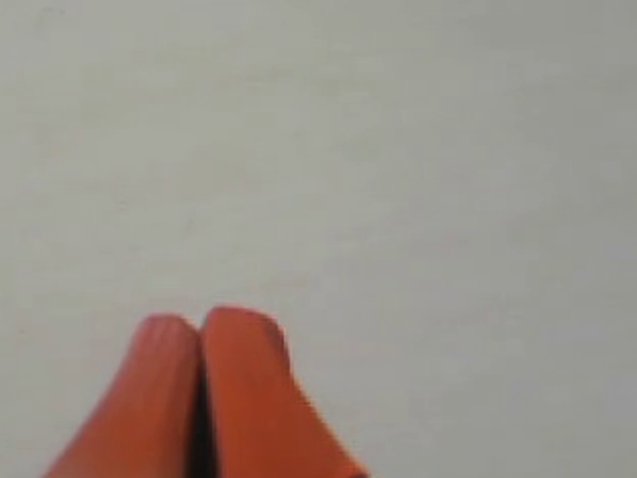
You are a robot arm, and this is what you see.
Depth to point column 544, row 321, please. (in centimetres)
36.5 cm

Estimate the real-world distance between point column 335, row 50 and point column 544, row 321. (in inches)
7.9 in

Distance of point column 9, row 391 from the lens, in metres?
0.353 m

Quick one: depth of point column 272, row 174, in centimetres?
43.6 cm

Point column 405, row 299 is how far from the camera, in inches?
14.8 in

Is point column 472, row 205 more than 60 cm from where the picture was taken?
no

